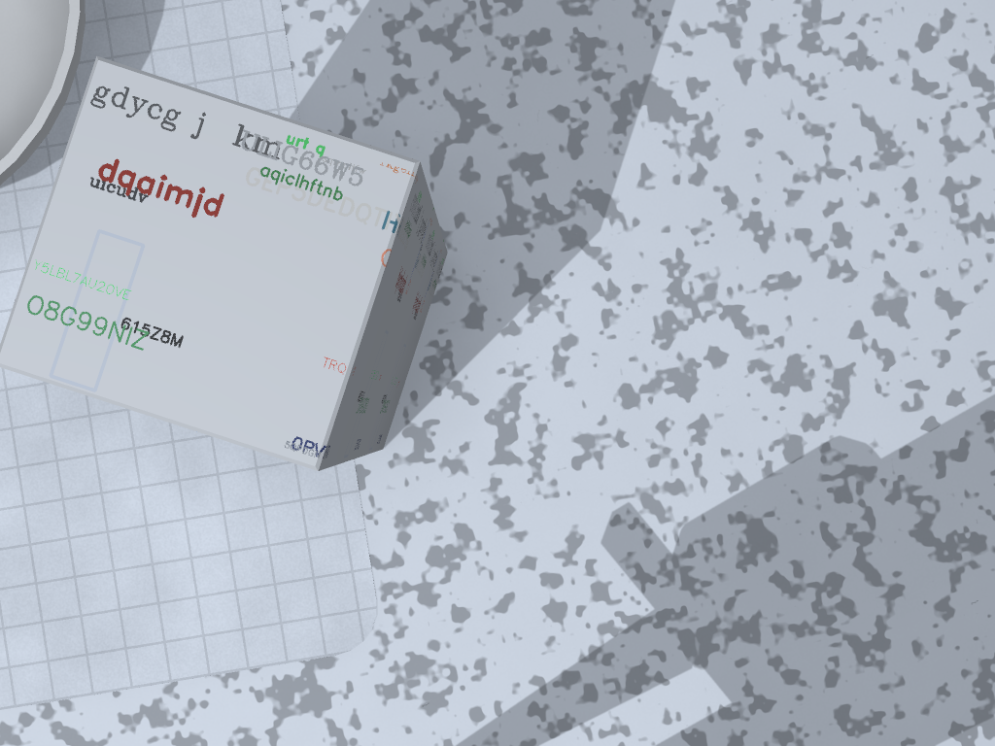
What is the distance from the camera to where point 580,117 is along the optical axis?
0.503m

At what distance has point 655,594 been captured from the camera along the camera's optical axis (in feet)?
1.639

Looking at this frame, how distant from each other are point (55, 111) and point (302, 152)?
0.541ft

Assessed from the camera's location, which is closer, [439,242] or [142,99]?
[142,99]

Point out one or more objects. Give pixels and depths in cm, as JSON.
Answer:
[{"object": "box", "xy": [228, 271], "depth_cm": 31.6}]

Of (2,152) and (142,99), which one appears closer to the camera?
(142,99)

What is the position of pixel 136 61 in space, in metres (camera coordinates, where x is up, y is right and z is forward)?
(0.100, -0.116, 0.503)

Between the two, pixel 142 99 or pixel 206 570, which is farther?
pixel 206 570

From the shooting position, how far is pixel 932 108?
1.652ft

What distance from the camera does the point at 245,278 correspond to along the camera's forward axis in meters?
0.316

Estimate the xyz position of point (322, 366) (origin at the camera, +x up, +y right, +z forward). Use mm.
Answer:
(1, -35, 316)

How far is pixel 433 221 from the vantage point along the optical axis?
1.325ft

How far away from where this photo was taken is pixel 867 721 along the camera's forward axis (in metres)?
0.499

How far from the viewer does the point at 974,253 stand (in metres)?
0.502

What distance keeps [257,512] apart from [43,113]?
0.140 metres

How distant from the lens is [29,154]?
0.456m

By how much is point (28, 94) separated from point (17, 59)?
0.015 m

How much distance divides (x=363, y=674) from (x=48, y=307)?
21.8cm
